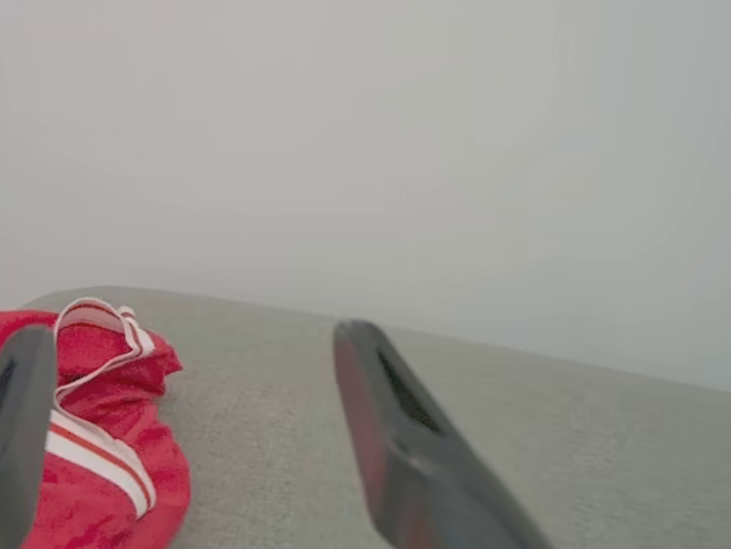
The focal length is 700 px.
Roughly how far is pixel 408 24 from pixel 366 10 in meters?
0.036

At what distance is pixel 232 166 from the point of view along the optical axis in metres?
0.650

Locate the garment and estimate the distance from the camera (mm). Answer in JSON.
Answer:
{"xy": [104, 459], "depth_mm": 255}

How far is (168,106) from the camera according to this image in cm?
62.9

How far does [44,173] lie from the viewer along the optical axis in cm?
66.6

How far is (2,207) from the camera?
687 mm

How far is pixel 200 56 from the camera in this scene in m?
0.609

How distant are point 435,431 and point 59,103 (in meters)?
0.654

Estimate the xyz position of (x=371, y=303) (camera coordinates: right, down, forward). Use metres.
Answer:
(0.004, 0.027, 0.695)

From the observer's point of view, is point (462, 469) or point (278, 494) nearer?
point (462, 469)

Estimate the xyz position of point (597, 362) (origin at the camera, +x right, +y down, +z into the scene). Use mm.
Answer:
(206, 80, 706)

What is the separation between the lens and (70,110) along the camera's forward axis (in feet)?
2.086

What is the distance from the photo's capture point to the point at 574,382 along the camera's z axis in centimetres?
47.4

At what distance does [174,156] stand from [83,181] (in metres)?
0.104

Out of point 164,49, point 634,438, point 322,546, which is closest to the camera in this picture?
point 322,546

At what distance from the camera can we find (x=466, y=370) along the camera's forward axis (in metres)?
0.472

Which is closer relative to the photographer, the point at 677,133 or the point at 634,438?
the point at 634,438

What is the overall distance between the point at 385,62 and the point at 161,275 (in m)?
0.303
